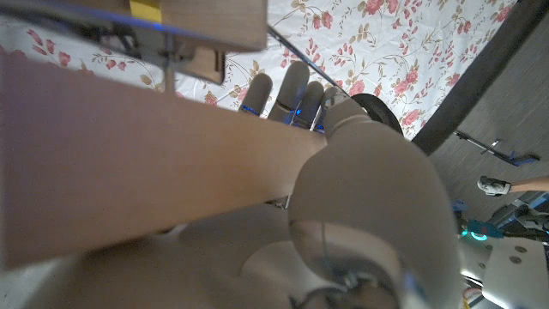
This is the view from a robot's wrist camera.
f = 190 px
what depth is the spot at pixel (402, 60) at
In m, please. ~0.670 m
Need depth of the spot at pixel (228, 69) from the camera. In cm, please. ~50.9 cm
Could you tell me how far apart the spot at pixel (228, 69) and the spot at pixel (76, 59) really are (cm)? ~31.6 cm
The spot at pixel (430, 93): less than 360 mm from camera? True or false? false
